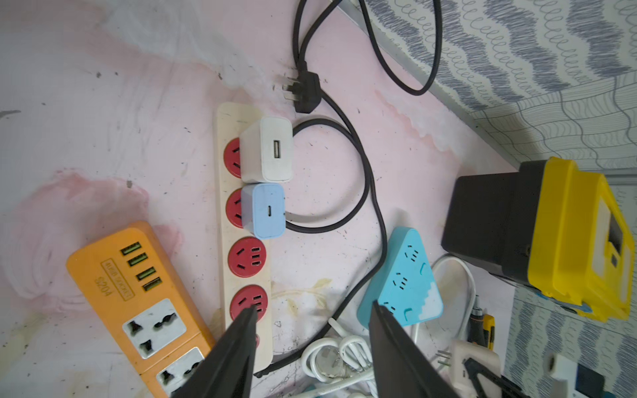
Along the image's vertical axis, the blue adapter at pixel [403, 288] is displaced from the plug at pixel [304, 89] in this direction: down.
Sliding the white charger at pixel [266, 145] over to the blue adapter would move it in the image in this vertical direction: down.
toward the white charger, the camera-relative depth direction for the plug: closer
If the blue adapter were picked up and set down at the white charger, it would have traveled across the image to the left.
